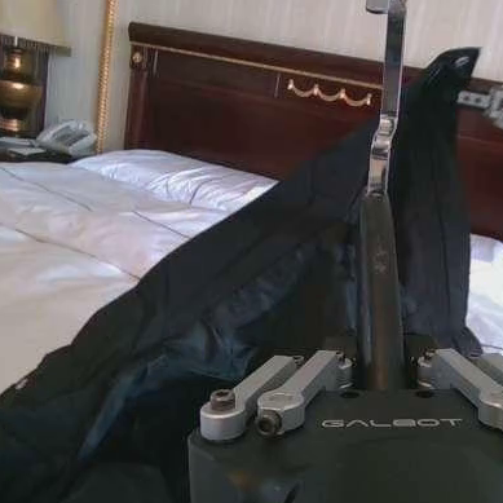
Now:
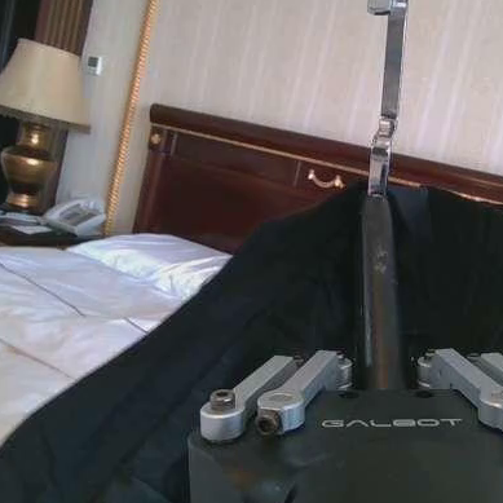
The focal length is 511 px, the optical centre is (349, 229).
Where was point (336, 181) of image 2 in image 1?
[315, 90]
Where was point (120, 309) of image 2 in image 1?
[127, 207]
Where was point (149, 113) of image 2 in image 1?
[127, 32]
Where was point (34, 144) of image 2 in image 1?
[16, 68]
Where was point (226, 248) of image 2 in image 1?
[216, 161]
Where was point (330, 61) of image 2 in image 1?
out of view
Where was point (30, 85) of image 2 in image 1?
[5, 7]
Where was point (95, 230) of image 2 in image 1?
[87, 150]
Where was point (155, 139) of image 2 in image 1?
[137, 57]
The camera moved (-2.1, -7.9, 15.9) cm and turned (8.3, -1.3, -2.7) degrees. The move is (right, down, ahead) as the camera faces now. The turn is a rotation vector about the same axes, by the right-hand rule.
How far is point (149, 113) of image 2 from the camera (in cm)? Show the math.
In image 1: (127, 32)
Lens distortion: small
Corrected for the turn = (127, 32) rotated by (-8.3, 1.3, 2.7) degrees = (157, 105)
Disparity in x = 157 - 149 = 8 px, too small to triangulate
Depth: about 228.9 cm
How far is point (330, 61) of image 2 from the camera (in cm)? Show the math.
In image 1: out of view, so can't triangulate
Depth: about 194.2 cm
